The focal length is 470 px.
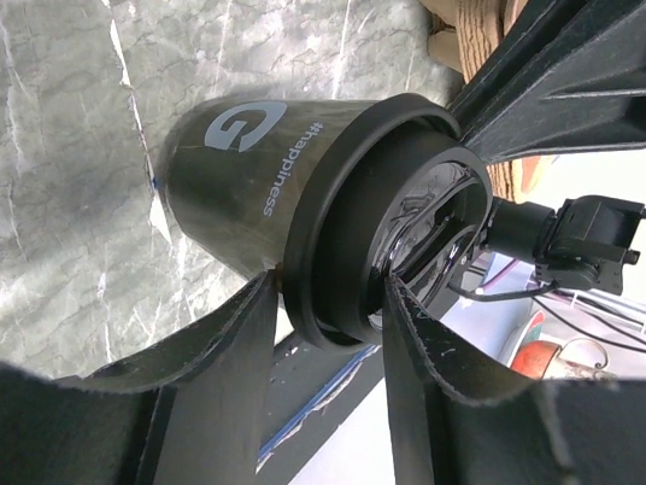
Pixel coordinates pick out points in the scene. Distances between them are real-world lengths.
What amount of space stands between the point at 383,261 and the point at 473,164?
0.045 meters

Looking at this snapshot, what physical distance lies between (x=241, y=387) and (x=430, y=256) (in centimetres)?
8.2

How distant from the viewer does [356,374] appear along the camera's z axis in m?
0.382

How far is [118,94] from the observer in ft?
0.563

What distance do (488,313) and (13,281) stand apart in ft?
1.981

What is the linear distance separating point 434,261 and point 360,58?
158 mm

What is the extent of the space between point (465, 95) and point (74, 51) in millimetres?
135

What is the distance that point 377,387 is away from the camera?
429mm

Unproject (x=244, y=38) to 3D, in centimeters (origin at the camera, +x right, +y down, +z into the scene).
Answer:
(-3.4, -8.9, 20.4)

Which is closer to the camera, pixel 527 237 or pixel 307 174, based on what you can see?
pixel 307 174

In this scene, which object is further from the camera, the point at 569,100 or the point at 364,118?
the point at 569,100

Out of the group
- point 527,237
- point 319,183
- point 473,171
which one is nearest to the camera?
point 319,183

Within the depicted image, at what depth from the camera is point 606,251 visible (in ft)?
1.309

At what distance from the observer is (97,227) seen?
7.19 inches

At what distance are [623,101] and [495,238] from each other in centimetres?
32.5

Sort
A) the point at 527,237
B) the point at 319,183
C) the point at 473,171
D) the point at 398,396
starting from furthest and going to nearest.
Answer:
the point at 527,237 → the point at 473,171 → the point at 319,183 → the point at 398,396

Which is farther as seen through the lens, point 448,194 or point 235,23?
point 235,23

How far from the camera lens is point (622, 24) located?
136 millimetres

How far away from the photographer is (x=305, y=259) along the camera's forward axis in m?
0.128

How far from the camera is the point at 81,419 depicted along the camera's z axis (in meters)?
0.047

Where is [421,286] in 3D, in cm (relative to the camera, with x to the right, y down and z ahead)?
(3.4, 1.5, 16.0)

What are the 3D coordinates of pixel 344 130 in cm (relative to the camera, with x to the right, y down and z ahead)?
(0.6, -3.1, 13.0)

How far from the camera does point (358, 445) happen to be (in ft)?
1.442
